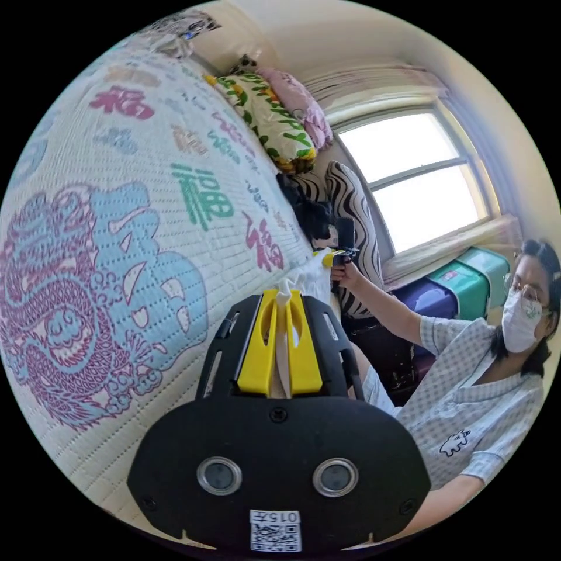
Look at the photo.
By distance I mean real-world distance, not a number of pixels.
Prompt: Tell me the distance between the spot at <141, 245> and the spot at <377, 342>.
Response: 41.5 inches

Prompt: camera to the spot at <161, 311> distance pls
Response: 4.1 inches

Prompt: distance from camera to the spot at <159, 253>?
Response: 4.6 inches

Prompt: Nearer to camera: the spot at <141, 245>, or the spot at <339, 203>?
Response: the spot at <141, 245>

Prompt: Could you estimate how far the spot at <395, 253> is from the camera?
Response: 47.8 inches

Prompt: The spot at <159, 253> is how far from the spot at <256, 231>?
Response: 7.3 inches

Prompt: Camera distance of the spot at <377, 342>?
Response: 32.8 inches

Prompt: What is the depth value of the spot at <256, 231>?
Response: 11.0 inches

